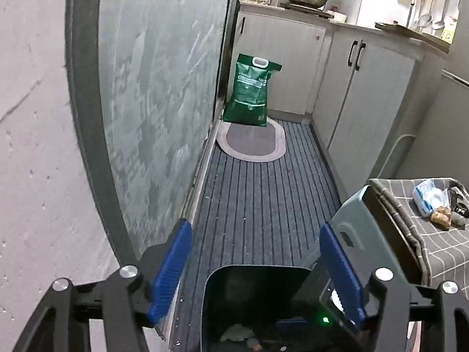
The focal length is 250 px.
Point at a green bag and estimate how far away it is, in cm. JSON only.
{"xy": [246, 107], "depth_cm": 142.7}
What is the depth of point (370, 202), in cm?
36.7
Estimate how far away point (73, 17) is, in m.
0.104
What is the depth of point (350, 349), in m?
0.141
